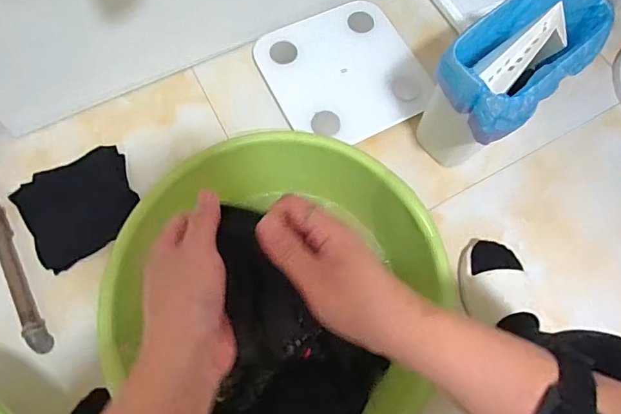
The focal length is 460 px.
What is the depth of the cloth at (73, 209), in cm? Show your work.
Edges: (17, 210), (125, 156)
Physical span ≈ 20.2 cm
Span in pixels = √((125 − 17)² + (210 − 156)²) = 121 px
Depth = focal length × physical span / span in pixels = 460 × 20.2 / 121 = 76.8 cm
